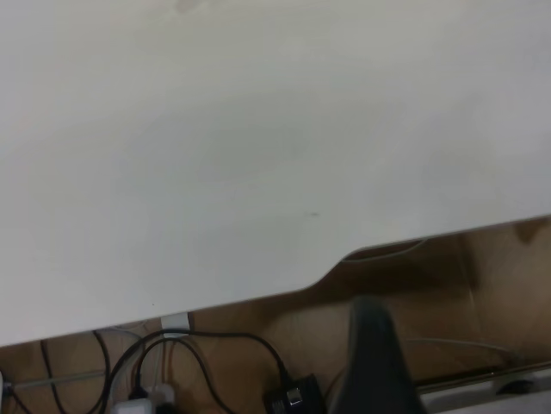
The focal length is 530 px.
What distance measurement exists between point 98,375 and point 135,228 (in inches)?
40.25

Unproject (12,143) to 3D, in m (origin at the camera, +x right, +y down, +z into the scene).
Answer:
(-0.236, -0.061, 0.468)

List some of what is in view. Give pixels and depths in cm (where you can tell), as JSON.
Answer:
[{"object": "brown floor", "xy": [483, 285], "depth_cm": 127.7}, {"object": "small black plug-in box", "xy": [292, 398], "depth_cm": 124.5}, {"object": "white plug", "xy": [136, 408]}]

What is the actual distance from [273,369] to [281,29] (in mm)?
991

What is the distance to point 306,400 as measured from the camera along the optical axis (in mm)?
1244

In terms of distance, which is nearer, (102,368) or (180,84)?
(180,84)

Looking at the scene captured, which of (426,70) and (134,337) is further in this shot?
(134,337)

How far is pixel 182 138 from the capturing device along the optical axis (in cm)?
46.7

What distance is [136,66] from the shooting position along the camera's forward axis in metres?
0.481

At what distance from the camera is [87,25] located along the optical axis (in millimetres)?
490

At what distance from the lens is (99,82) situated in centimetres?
47.9

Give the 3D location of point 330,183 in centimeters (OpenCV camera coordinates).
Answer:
(4.2, -2.6, 45.5)

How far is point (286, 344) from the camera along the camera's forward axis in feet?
4.277

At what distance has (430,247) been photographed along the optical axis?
4.282 ft

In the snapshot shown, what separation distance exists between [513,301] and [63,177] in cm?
112.0

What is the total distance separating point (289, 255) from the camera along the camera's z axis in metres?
0.442

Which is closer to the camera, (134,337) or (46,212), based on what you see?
(46,212)

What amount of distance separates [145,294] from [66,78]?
0.209 m
